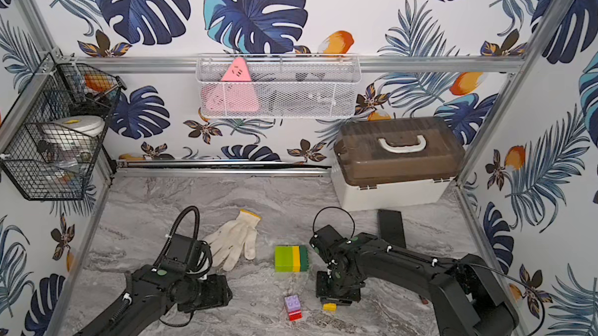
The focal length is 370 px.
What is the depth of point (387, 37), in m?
0.91
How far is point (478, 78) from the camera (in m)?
1.00
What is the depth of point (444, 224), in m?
1.12
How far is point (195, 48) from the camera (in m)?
0.94
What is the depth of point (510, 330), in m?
0.52
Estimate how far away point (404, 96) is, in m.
1.05
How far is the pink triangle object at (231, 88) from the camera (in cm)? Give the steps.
Actual size ≈ 11.9 cm
Endpoints: (231, 63), (231, 114)
Size in the image = 114 - 63 = 51 px
Distance = focal length · actual size / size in the image = 370 · 11.9 / 51 = 86.3 cm
